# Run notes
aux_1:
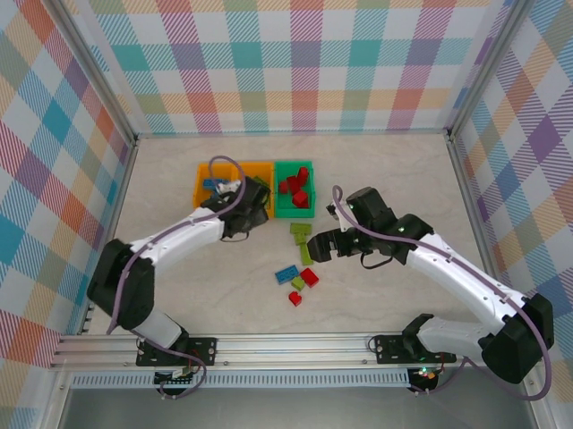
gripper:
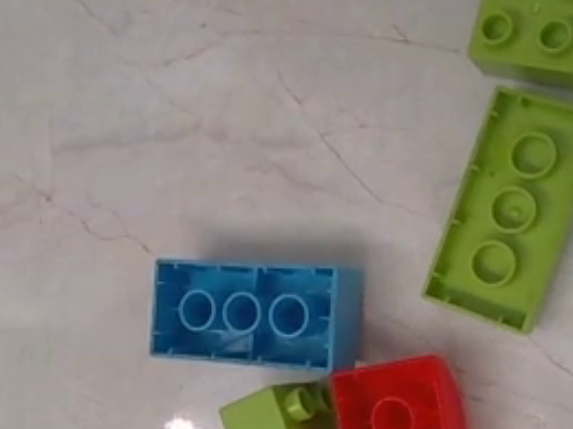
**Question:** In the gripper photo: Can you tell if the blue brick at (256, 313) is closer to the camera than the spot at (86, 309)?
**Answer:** Yep.

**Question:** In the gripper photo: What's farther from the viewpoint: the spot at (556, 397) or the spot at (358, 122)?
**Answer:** The spot at (358, 122) is further.

